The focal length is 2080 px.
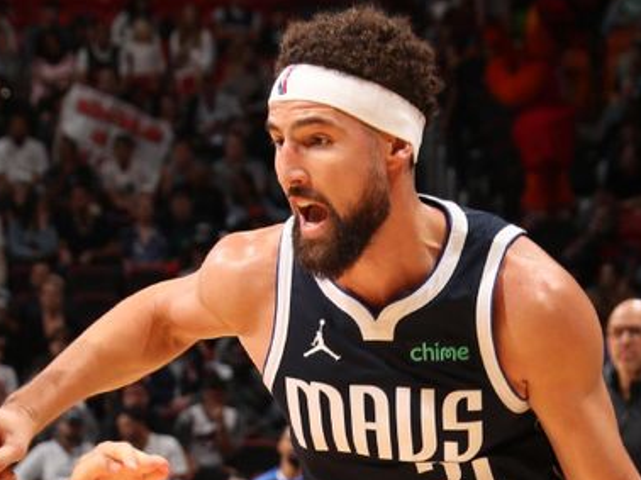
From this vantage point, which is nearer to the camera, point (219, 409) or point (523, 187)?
point (219, 409)

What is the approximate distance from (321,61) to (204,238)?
12.5m

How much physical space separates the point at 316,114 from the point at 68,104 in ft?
47.1

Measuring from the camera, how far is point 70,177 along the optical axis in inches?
695

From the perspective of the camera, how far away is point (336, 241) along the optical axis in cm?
415

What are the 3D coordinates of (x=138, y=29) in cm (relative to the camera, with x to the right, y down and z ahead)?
(-171, -198, 1963)

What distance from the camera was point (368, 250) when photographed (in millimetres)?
4207

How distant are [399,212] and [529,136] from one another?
13.8m

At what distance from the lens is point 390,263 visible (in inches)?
166

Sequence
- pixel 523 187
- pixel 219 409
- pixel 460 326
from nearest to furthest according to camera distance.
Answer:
pixel 460 326, pixel 219 409, pixel 523 187

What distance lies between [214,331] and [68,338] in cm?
1098

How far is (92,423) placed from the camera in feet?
47.4

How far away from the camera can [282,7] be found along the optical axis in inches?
863

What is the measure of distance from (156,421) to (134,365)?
10.6 meters

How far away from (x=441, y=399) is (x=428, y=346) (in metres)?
0.11

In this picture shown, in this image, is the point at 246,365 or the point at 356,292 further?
the point at 246,365

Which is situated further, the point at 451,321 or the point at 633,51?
the point at 633,51

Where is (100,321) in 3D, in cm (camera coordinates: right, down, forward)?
(-48, 18, 457)

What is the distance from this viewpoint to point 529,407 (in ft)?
13.7

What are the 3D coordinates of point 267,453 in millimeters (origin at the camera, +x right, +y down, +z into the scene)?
(-372, 1492, 14524)

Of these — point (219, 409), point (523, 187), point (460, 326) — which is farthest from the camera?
point (523, 187)

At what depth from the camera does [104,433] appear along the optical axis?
48.4ft

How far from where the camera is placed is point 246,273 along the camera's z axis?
4405mm
